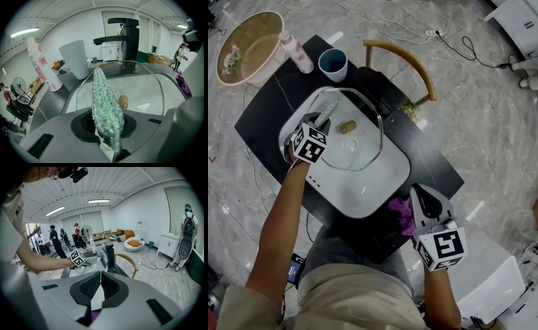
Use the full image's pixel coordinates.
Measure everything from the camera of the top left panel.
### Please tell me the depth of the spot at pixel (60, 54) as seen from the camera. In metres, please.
~2.060m

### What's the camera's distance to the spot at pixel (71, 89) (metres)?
~0.148m

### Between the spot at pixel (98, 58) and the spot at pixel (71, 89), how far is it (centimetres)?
~259.4cm

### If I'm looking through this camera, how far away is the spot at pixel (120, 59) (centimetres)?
~178.6cm

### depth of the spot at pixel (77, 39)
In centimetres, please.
~159.9cm

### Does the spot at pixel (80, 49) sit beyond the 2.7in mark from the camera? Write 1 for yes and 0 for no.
1

